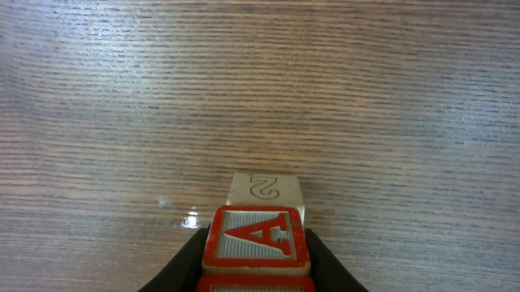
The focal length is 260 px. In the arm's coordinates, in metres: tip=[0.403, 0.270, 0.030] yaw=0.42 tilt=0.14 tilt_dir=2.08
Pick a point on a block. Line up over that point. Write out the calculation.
Block: at (255, 243)
Spot straight below the gripper: (258, 192)
Offset right in the image: about 0.000 m
Offset up in the image: about 0.011 m, ignoring height (the point only appears below the landing spot because of the viewpoint)
Image right, in the arm's axes = (cos(yaw), sin(yaw)) = (cos(0.42), sin(0.42)) = (0.913, 0.408)
Image up, in the arm's axes = (-sin(yaw), cos(yaw)) = (-0.408, 0.913)
Move = offset right * image right + offset up * image up = 0.000 * (0.913, 0.408) + 0.011 * (-0.408, 0.913) = (-0.004, 0.010) m
Goal = tip + move = (0.403, 0.270) + (-0.004, 0.010) = (0.399, 0.280) m
Length of the move = sqrt((-0.004)^2 + 0.010^2) = 0.011 m
Lined up before moving (within 0.02 m)? 0.011 < 0.02, so yes
